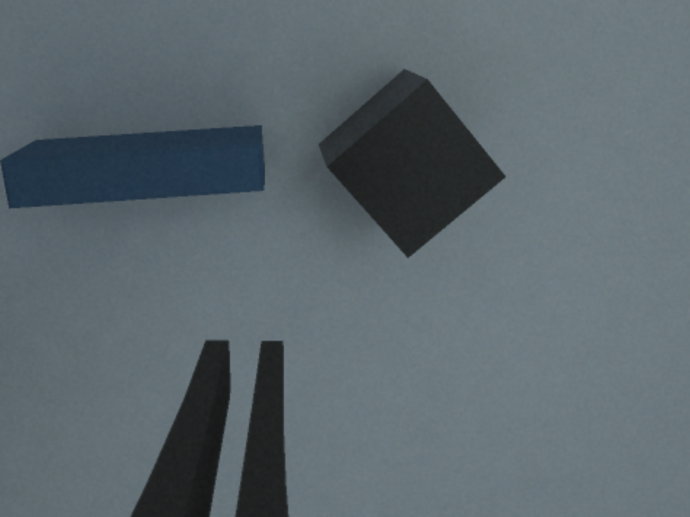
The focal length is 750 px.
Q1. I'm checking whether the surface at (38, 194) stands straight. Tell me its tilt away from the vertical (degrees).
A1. about 90°

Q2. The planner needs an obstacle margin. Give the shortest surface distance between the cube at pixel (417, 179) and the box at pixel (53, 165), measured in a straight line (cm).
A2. about 1.4 centimetres

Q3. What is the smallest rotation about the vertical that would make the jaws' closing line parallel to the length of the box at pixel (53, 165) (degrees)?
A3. about 4°

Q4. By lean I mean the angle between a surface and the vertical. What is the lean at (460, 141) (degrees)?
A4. about 90°

